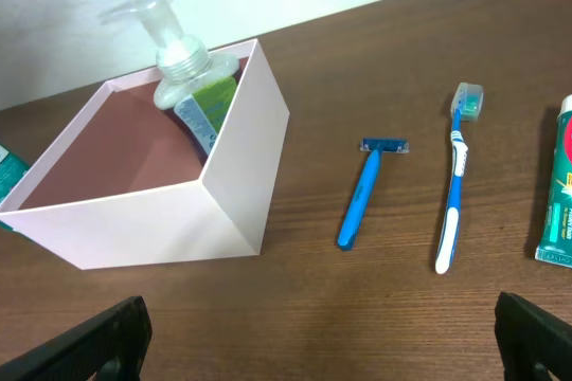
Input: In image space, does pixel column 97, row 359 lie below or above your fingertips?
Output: below
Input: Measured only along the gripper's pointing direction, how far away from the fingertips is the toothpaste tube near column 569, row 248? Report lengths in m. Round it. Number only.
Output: 0.10
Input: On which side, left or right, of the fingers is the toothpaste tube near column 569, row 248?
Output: right
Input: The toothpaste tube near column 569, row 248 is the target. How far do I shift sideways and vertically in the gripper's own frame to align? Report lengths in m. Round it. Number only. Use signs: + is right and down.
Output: [0.15, 0.04]
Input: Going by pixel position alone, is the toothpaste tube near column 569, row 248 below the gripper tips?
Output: no
